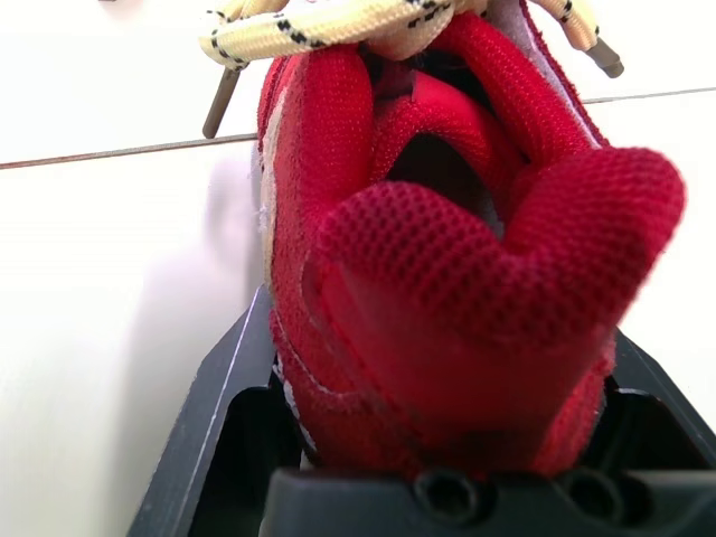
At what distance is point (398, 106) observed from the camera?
0.070 m

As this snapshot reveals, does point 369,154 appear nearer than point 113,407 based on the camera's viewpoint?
Yes

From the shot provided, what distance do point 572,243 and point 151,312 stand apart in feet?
0.351

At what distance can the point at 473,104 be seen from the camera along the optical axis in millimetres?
74

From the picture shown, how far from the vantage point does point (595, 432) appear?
2.62 inches

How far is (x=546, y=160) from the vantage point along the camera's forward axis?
6.6 centimetres

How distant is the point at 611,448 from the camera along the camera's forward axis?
6.8cm

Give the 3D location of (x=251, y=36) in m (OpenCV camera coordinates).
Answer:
(-0.016, -0.033, 0.063)

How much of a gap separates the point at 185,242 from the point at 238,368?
0.080 m

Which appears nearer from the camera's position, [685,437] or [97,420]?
[685,437]

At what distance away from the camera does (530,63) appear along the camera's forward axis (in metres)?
0.072

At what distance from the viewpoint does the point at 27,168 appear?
0.486ft

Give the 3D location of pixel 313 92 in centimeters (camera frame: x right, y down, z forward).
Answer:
(-0.6, -2.5, 6.1)

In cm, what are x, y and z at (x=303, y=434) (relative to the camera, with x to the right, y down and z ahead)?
(-0.8, 2.4, 6.4)

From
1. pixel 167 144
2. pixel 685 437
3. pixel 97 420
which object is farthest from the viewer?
pixel 167 144

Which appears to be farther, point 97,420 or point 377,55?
point 97,420

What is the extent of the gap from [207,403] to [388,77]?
0.057 metres

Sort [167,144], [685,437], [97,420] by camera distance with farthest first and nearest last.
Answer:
[167,144], [97,420], [685,437]

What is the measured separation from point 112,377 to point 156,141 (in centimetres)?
8.9

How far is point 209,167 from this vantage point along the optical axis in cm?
15.3

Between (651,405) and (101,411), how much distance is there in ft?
0.370

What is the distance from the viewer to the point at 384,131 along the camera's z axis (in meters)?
0.069

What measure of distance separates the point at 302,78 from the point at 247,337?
1.61 inches
